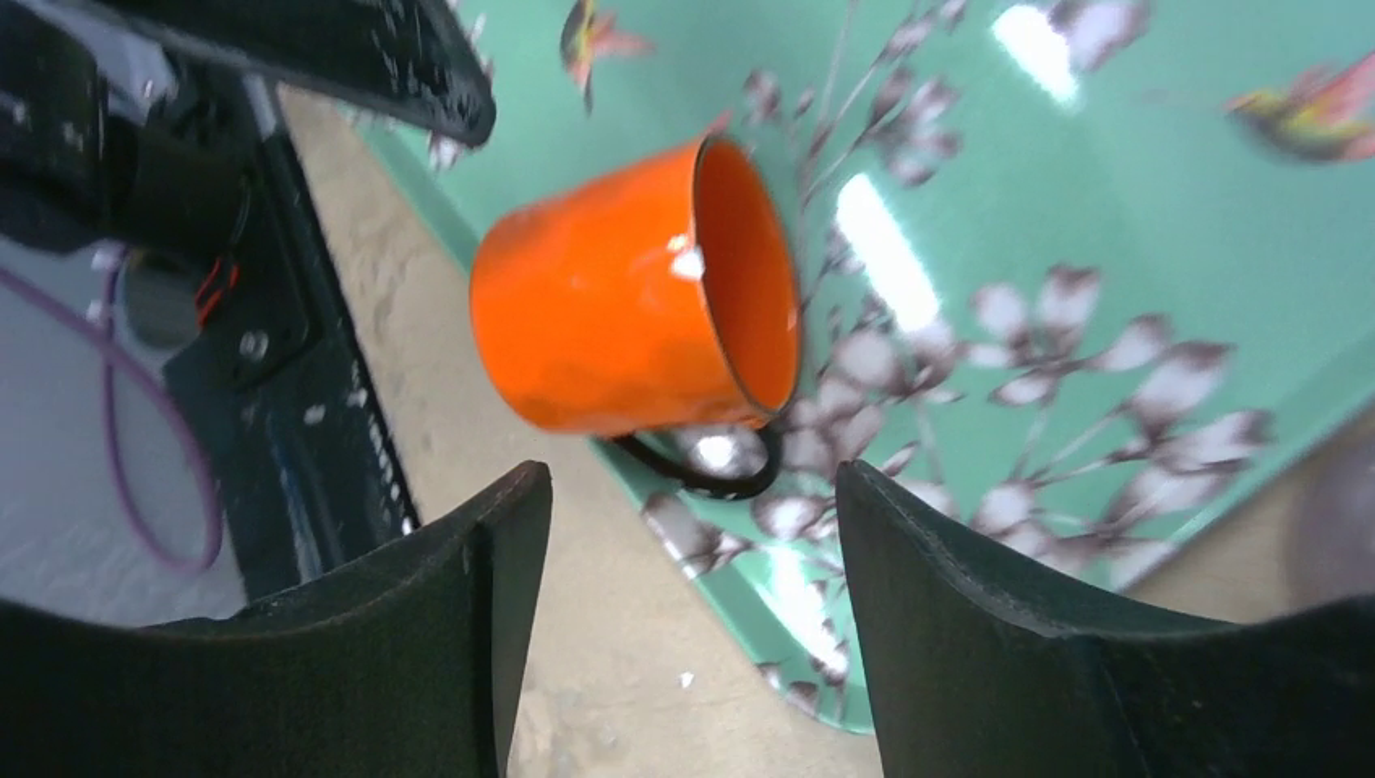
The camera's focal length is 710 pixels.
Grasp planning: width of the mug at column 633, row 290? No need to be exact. 11 centimetres
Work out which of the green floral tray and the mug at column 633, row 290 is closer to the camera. the mug
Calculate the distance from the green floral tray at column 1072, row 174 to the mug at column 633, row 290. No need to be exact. 15 centimetres
